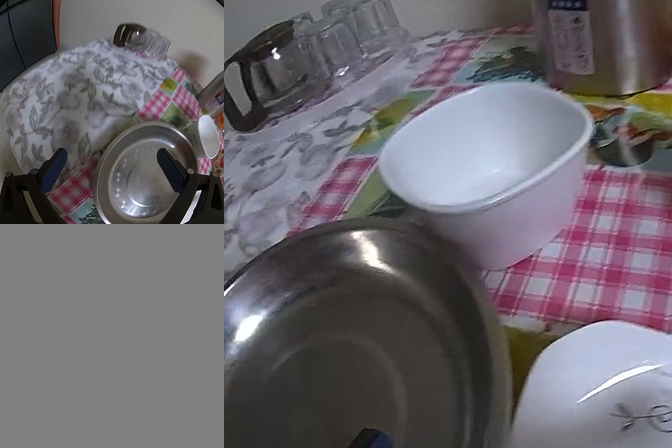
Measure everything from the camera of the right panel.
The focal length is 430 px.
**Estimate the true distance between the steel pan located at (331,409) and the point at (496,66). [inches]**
The distance is about 14.4 inches.

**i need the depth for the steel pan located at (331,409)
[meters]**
Somewhere near 0.213 meters.

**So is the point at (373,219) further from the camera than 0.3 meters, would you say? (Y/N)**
N.

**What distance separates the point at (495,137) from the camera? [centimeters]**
Its depth is about 28.4 centimeters.

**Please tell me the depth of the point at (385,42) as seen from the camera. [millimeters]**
Looks like 535 millimeters.

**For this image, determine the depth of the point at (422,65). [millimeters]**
502 millimeters, roughly.

